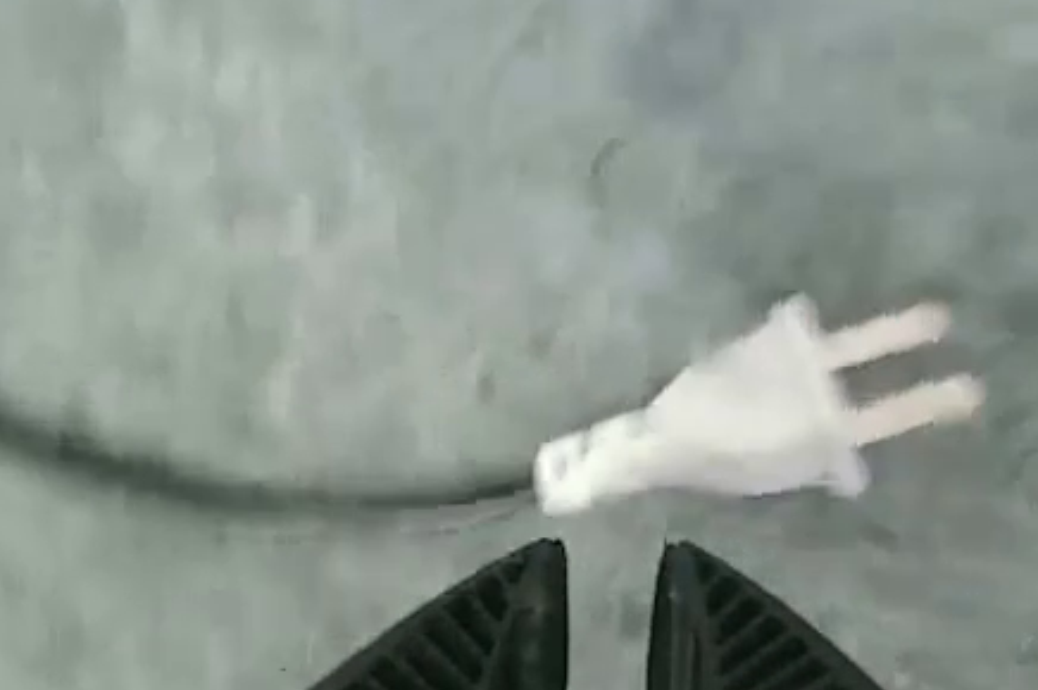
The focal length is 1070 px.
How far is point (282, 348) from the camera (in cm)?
13.8
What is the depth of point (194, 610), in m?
0.151
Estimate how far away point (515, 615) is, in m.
0.113
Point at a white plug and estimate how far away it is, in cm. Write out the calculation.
Location: (758, 417)
Edge pixels: (752, 332), (761, 493)
Span in pixels = sqrt((761 - 752)^2 + (493 - 332)^2) = 161 px
Real span: about 2.3 cm
Distance from the camera = focal length * real span / span in pixels = 1070 * 2.3 / 161 = 15.3 cm
